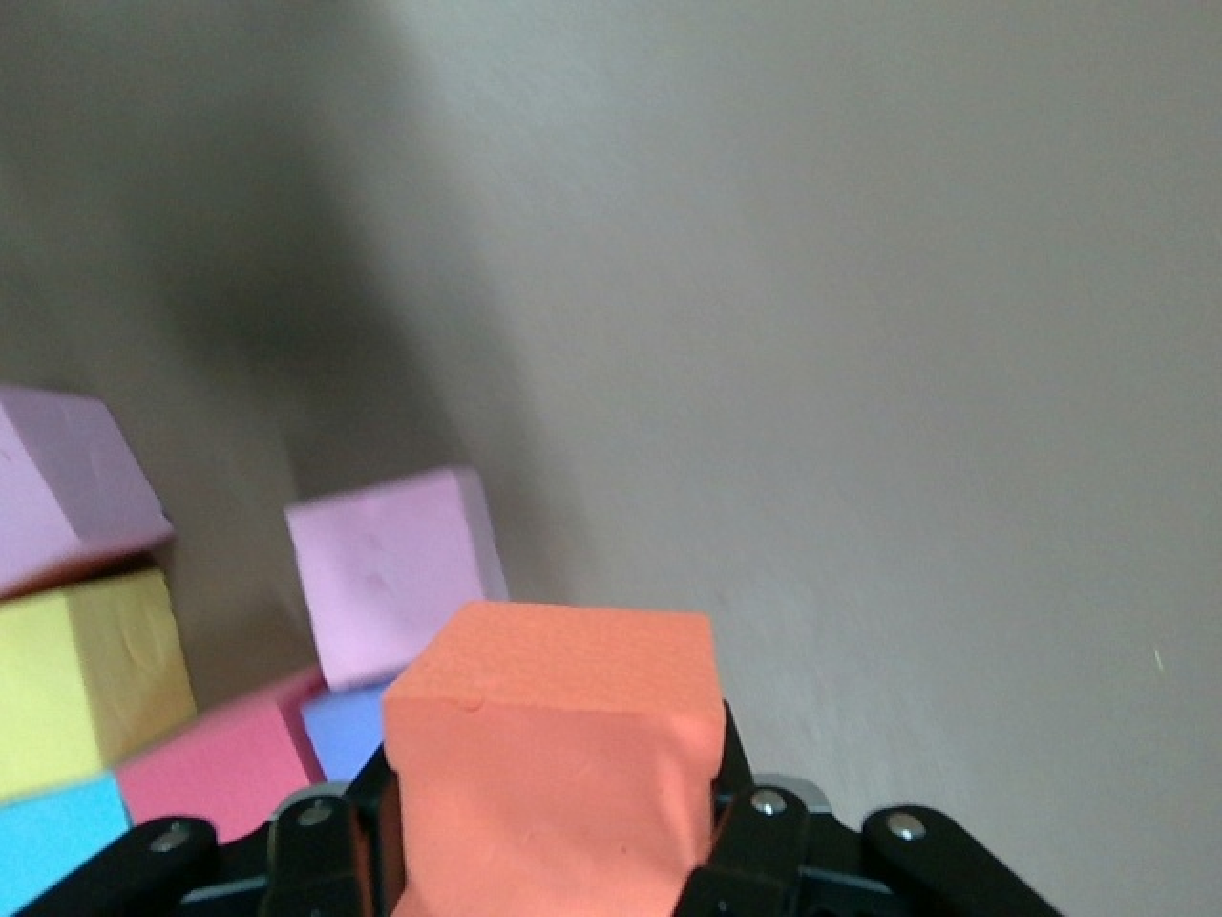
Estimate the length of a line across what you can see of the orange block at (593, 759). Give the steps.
True size: about 5.7 cm
Endpoints: (390, 759), (718, 759)
Size in pixels = 718 - 390 = 328 px
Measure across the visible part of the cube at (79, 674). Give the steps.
True size: about 6.3 cm
Endpoints: (61, 590), (101, 771)
Size in pixels = sqrt((101 - 61)^2 + (771 - 590)^2) = 185 px
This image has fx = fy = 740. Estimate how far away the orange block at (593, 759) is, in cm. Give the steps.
Distance from the camera = focal length * true size / size in pixels = 740 * 5.7 / 328 = 12.9 cm
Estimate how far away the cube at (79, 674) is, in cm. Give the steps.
Distance from the camera = focal length * true size / size in pixels = 740 * 6.3 / 185 = 25.2 cm
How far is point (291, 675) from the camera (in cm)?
30.9
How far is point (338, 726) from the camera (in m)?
0.251
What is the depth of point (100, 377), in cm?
30.9
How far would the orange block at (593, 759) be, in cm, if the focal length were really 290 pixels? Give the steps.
Distance from the camera = focal length * true size / size in pixels = 290 * 5.7 / 328 = 5.0 cm
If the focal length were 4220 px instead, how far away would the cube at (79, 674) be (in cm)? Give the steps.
Distance from the camera = focal length * true size / size in pixels = 4220 * 6.3 / 185 = 143.7 cm
